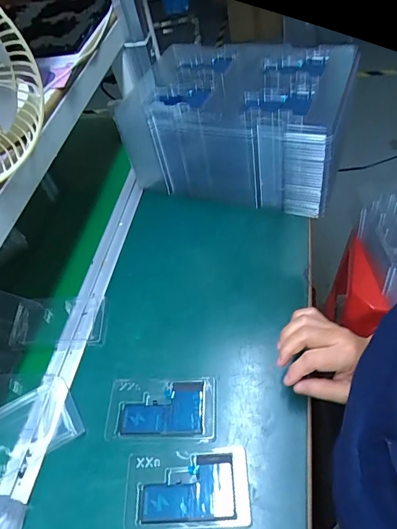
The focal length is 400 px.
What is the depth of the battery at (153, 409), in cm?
47.0
